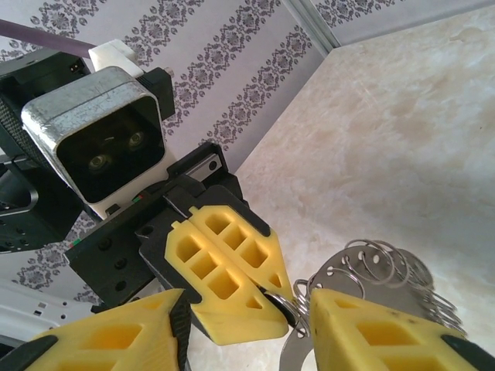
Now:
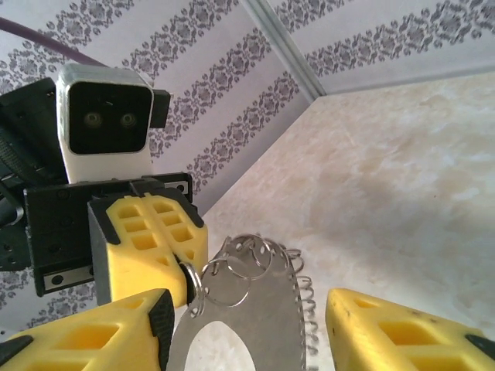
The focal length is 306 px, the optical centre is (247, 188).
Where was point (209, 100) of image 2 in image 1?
[222, 63]
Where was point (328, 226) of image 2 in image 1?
[367, 172]
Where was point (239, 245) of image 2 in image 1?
moved
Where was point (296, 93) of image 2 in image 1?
[309, 48]
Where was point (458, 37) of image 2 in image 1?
out of view
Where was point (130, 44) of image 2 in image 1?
[137, 10]
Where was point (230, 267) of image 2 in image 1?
moved
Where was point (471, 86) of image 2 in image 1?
out of view
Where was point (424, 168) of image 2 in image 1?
[464, 102]
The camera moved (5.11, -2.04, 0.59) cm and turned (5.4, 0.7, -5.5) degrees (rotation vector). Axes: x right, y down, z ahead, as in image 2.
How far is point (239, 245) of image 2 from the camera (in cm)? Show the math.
Match in image 1: it moved, so can't triangulate
Estimated depth ≈ 13.8 cm
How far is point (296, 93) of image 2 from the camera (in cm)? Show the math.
Match in image 1: (309, 48)
Lens distortion: small
Without the rotation = (309, 48) rotated by (-5.4, -0.7, 5.5) degrees = (314, 88)
Disparity in x = 314 - 296 = 18 px
Pixels from centre = 314 - 247 = 67 px
Depth = (focal length × move right - pixels from centre × move ahead) / disparity = (306 × 5.11 - 67 × 0.59) / 18 = (1563.66 - 39.53) / 18 = 1524.13 / 18 = 84.7 cm
